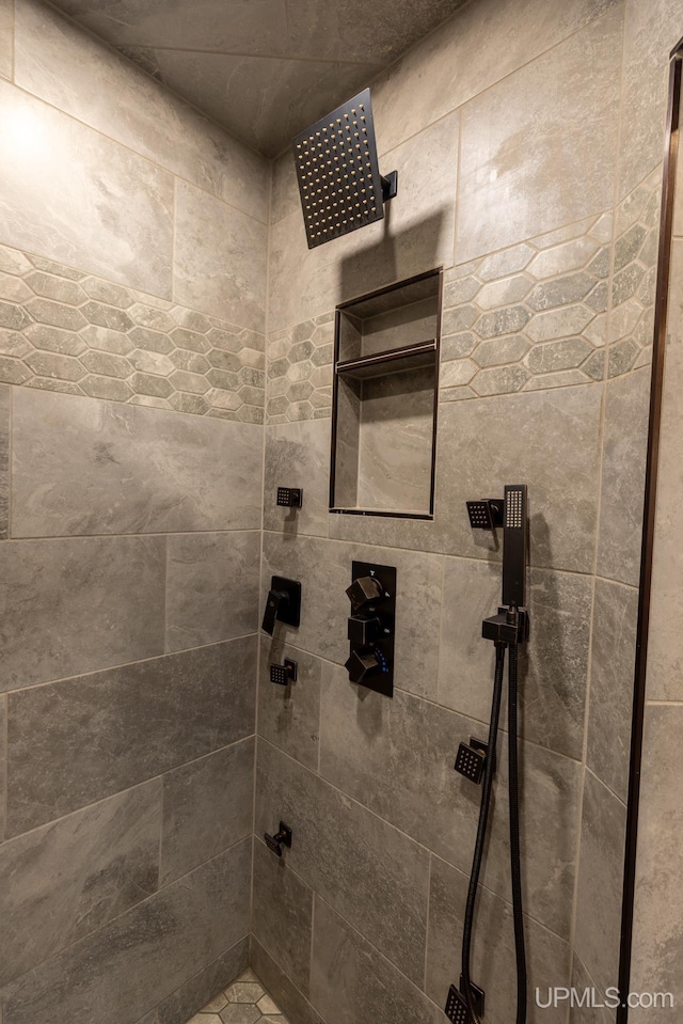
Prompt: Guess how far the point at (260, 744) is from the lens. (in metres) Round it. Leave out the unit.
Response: 0.89

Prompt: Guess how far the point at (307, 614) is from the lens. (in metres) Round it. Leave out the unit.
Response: 0.81

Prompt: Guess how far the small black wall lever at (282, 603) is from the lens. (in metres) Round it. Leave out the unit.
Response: 0.83

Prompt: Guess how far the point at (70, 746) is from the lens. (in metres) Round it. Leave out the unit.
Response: 0.68

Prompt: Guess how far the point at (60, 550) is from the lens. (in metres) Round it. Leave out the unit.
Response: 0.67

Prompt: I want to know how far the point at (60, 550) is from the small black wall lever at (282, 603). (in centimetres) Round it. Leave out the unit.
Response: 32

